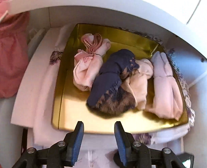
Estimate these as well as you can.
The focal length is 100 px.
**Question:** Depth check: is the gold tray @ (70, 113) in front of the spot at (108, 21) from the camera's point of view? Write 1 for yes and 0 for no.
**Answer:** 1

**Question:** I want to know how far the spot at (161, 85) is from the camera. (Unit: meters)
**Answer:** 0.21

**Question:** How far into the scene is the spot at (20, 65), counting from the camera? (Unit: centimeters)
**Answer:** 20

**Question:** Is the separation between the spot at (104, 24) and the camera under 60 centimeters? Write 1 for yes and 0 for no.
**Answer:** 1

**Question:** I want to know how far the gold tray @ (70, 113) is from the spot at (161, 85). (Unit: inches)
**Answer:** 8

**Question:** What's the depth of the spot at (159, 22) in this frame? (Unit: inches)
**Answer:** 5

